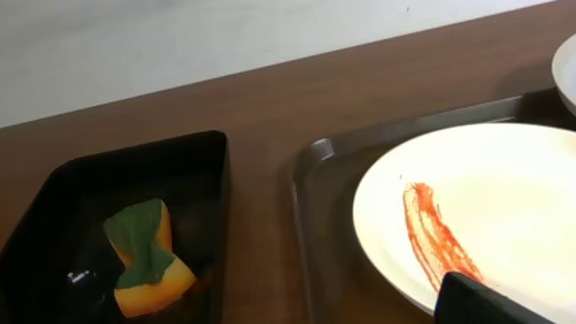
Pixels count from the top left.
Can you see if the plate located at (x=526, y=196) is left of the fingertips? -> No
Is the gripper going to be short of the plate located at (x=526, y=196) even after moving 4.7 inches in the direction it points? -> Yes
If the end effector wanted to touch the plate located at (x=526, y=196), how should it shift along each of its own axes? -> Right by 8.3 inches, then down by 3.6 inches, then forward by 7.2 inches
